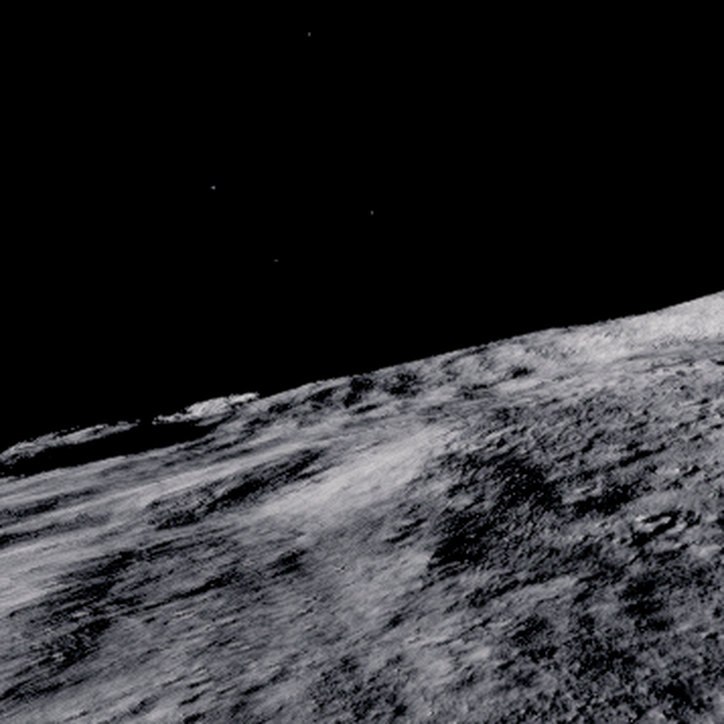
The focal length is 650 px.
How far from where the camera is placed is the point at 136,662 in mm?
14044

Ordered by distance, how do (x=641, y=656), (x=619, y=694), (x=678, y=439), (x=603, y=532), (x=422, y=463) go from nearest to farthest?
1. (x=619, y=694)
2. (x=641, y=656)
3. (x=603, y=532)
4. (x=678, y=439)
5. (x=422, y=463)

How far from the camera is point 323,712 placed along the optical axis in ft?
34.5

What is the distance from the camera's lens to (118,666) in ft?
45.6

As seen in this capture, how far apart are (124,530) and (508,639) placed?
97.8ft

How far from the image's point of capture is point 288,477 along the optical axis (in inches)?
1757

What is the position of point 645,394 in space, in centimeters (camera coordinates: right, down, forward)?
(1795, 264, 4590)

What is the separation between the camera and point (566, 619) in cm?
1406

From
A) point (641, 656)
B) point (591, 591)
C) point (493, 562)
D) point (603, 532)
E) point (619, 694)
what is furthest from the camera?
point (603, 532)

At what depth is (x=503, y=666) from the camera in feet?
38.8

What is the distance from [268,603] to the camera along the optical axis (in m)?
17.8

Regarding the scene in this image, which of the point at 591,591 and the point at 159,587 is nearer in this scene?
the point at 591,591

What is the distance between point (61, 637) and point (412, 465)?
2367 centimetres

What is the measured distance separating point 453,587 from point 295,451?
139 feet

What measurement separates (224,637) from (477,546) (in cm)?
923

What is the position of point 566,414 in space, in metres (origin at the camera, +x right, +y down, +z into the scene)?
(12.56, 3.81, 43.76)

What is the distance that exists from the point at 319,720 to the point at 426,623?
5.04 metres

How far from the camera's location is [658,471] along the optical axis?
26.9 metres

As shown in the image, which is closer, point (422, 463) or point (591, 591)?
point (591, 591)

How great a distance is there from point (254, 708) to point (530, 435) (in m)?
30.1

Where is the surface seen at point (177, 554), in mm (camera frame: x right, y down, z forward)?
(-7876, 8342, 25987)

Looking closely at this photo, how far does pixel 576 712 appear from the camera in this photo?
9805 mm

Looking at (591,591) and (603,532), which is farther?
(603,532)
